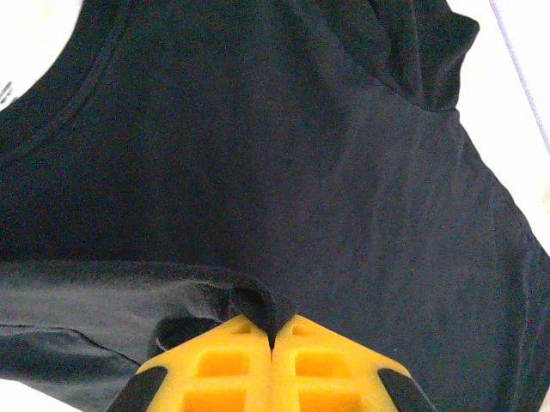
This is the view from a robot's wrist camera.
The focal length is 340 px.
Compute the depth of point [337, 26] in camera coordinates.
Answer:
0.275 metres.
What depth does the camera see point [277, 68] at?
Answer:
0.255 metres.
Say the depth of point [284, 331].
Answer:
0.079 metres.
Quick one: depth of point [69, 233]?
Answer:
0.205 metres.
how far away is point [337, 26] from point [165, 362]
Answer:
0.287 metres.
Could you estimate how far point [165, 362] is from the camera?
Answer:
0.065 metres.
